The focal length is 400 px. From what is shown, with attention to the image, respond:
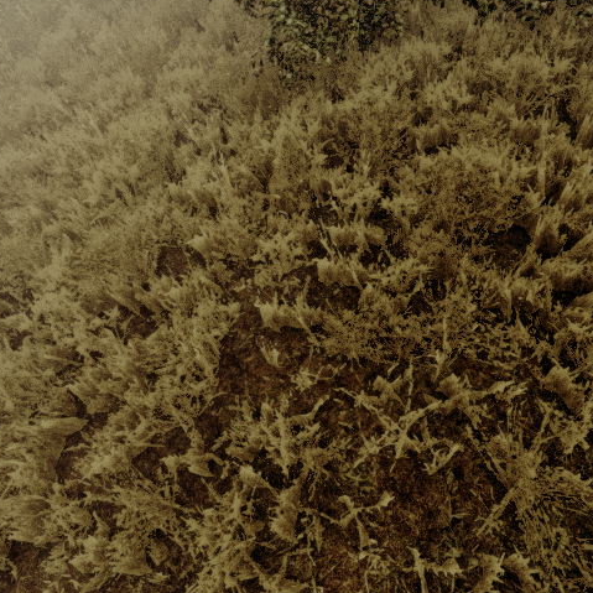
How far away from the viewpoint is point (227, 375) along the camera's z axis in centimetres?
314

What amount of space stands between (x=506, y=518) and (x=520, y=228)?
2146 mm

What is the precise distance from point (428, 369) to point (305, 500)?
1155mm

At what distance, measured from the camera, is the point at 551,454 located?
2.45 meters

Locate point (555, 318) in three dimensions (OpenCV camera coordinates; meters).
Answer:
(1.74, 0.14, 2.66)

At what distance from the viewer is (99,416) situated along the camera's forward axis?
319 centimetres

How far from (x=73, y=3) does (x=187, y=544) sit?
825cm

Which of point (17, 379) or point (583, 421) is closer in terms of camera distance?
point (583, 421)

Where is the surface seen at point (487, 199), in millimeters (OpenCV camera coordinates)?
(1490, -762, 3036)

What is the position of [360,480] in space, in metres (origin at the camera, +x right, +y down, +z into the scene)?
(0.41, 1.16, 2.60)

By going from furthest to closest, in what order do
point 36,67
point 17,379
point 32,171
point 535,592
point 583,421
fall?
point 36,67
point 32,171
point 17,379
point 583,421
point 535,592

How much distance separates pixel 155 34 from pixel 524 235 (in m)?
5.49

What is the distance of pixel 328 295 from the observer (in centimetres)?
331

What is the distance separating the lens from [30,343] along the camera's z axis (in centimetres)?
353

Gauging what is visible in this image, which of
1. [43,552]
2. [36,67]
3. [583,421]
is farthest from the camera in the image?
[36,67]

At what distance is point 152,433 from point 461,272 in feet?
7.73

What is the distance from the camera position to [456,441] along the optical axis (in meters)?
2.59

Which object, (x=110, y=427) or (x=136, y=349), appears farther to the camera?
(x=136, y=349)

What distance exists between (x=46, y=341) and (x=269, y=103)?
3215 millimetres

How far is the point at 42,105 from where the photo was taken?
524 cm

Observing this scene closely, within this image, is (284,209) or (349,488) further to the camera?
(284,209)

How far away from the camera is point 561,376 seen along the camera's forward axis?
2.46 m

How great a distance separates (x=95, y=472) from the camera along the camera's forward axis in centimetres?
278
